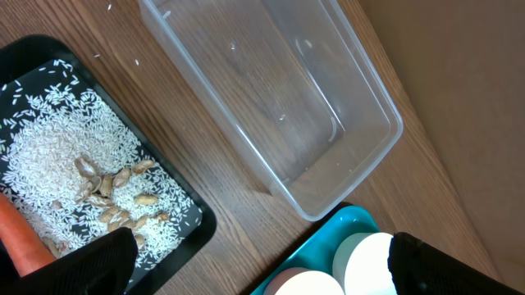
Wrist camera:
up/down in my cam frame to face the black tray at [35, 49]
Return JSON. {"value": "up"}
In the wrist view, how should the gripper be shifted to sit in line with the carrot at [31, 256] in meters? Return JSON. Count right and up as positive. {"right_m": -0.220, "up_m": -0.131}
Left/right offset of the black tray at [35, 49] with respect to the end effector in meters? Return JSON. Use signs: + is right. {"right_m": -0.223}
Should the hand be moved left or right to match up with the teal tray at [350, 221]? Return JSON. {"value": "right"}
